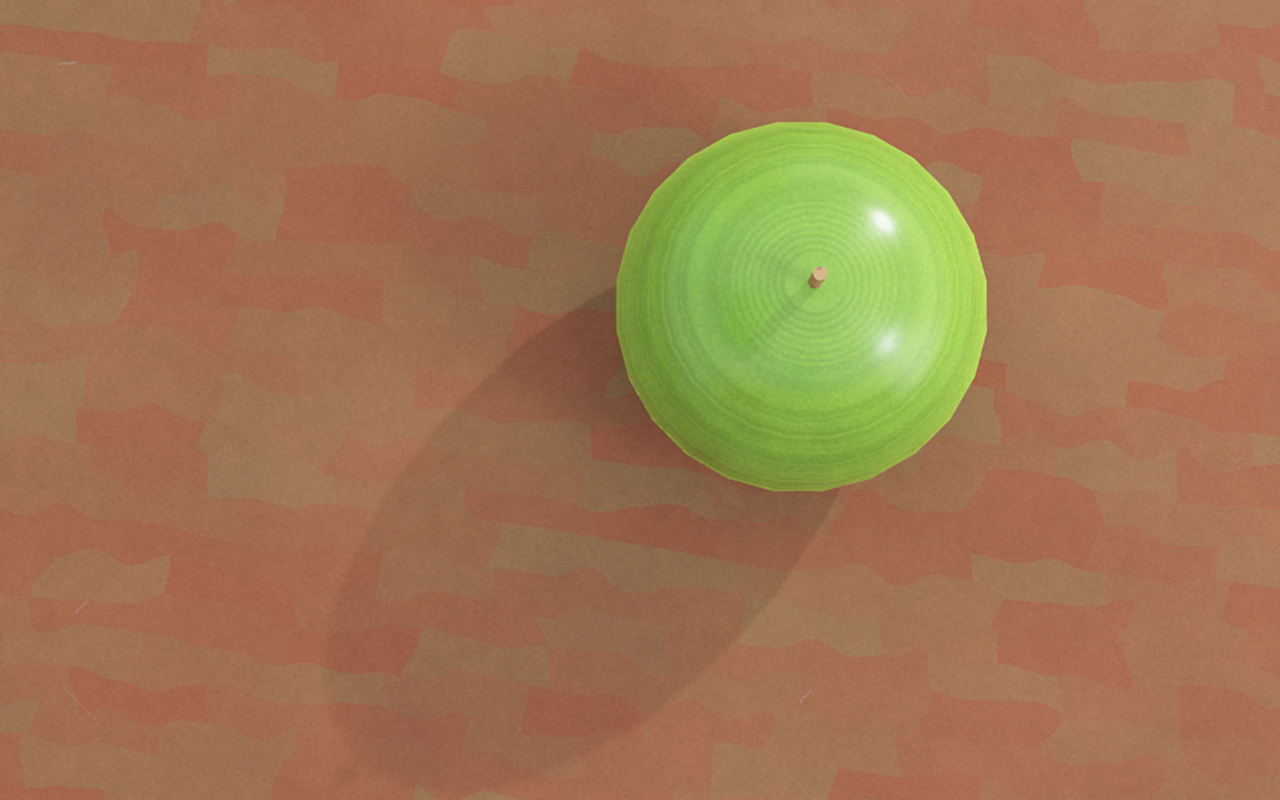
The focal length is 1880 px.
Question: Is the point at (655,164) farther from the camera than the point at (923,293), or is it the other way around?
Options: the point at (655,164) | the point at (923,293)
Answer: the point at (655,164)

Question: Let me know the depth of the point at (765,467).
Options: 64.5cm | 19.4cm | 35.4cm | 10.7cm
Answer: 35.4cm

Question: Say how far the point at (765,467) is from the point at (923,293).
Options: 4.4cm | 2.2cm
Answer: 4.4cm

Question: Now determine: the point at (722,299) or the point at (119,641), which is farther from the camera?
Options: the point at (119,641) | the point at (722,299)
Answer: the point at (119,641)

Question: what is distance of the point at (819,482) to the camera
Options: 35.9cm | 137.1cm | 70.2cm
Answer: 35.9cm

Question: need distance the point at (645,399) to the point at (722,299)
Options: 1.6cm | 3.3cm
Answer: 3.3cm

